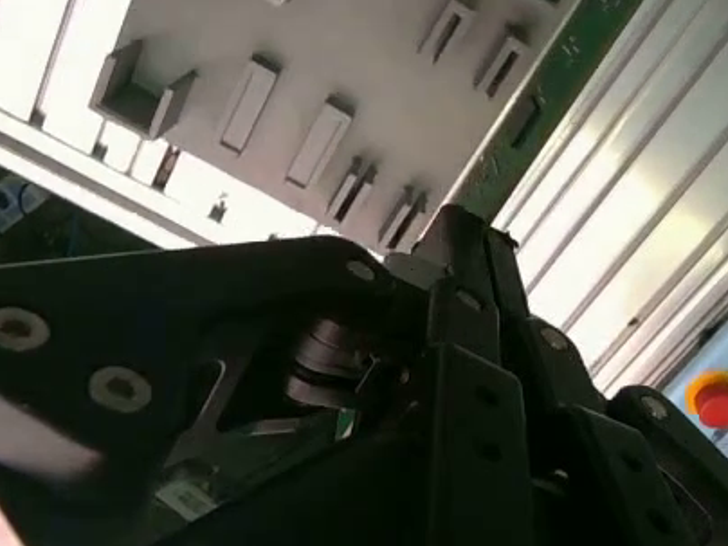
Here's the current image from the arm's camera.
Identify whichever of point (393, 357) and point (653, 516) lies farther from the camera.
[a] point (393, 357)
[b] point (653, 516)
[a]

Identify whichever of point (498, 200) and point (635, 175) lies farther from the camera.
[a] point (635, 175)
[b] point (498, 200)
[a]

Identify whichever of point (399, 274) and point (573, 226) lies farther from the camera.
[a] point (573, 226)
[b] point (399, 274)
[a]

Now find how far point (399, 274) is from point (573, 226).
[a] 0.651m
[b] 1.241m
[c] 0.341m
[c]

Point (521, 343) closer than 0.055m to the lens?
[a] Yes
[b] No
[b]

